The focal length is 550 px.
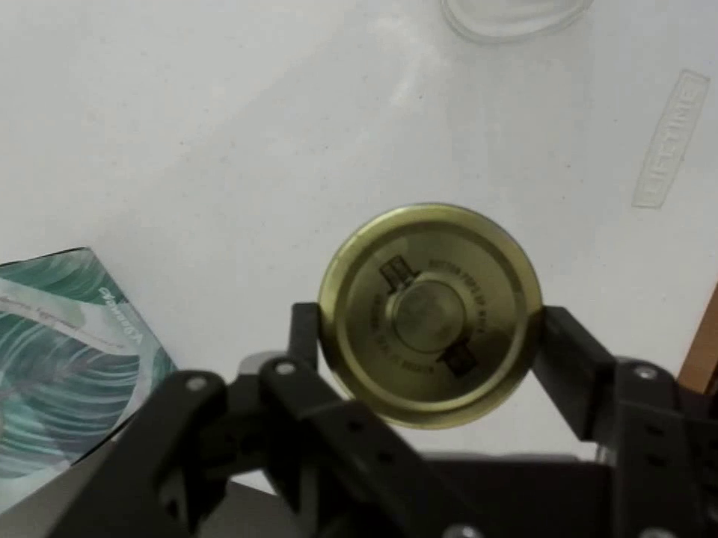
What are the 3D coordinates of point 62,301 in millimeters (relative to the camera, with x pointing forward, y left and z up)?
(321, 178, -20)

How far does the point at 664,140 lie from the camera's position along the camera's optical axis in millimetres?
319

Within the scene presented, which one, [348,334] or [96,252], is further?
[96,252]

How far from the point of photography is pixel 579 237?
1.100 ft

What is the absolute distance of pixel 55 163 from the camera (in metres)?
0.374

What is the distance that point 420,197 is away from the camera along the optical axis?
1.128 ft

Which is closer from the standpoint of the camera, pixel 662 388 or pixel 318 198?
pixel 662 388

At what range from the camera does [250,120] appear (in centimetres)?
34.9

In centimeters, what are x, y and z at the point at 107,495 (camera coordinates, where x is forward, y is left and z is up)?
(8.1, 3.8, -3.4)

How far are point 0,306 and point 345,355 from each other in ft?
0.740

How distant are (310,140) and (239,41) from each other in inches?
2.97

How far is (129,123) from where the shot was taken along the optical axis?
1.186 ft

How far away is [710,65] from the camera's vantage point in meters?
0.309

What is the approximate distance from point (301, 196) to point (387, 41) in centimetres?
10.7

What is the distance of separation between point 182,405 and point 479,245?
9.6cm

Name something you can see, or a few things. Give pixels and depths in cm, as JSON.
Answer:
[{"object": "lid", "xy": [429, 317], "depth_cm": 16.3}, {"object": "word LIFETIME", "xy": [673, 139], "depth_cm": 31.8}]

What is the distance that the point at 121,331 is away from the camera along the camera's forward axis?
1.173 ft
